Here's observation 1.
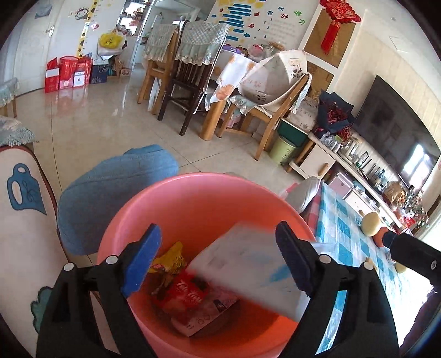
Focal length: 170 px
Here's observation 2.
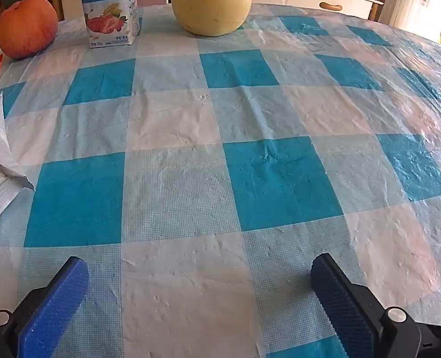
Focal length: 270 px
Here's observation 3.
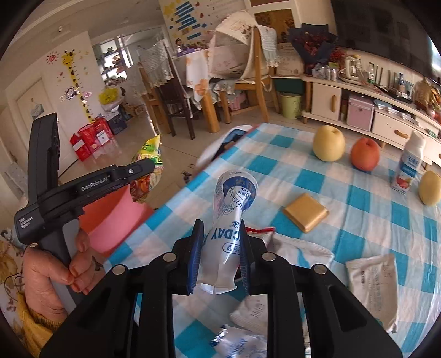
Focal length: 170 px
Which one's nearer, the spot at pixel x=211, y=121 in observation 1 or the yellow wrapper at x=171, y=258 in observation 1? the yellow wrapper at x=171, y=258 in observation 1
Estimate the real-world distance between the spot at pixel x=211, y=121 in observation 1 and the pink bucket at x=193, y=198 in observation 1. about 121.6 cm
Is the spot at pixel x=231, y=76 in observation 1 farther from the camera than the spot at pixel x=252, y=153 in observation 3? yes
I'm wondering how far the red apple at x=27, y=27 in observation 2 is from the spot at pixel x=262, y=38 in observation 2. about 25.2 cm
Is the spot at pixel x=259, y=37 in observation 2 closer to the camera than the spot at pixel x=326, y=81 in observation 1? yes
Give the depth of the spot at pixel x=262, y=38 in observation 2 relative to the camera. about 25.3 cm
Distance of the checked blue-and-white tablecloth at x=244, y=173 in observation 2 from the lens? about 14.6 cm
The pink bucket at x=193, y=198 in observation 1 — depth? about 22.0 cm
